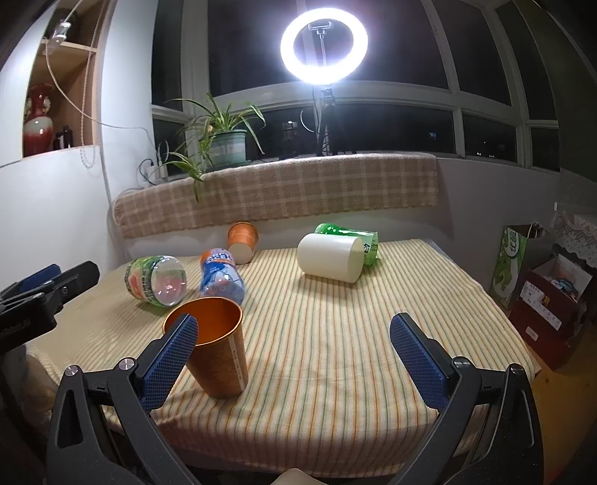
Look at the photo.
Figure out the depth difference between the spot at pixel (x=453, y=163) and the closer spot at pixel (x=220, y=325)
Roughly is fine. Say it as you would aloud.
twenty-four centimetres
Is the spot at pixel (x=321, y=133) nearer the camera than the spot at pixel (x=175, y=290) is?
no
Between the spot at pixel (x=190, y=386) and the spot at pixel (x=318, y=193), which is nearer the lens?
the spot at pixel (x=190, y=386)
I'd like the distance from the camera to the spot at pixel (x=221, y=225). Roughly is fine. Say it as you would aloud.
fifty-seven centimetres
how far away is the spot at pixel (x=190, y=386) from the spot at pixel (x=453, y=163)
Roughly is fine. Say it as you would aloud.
sixty-eight centimetres
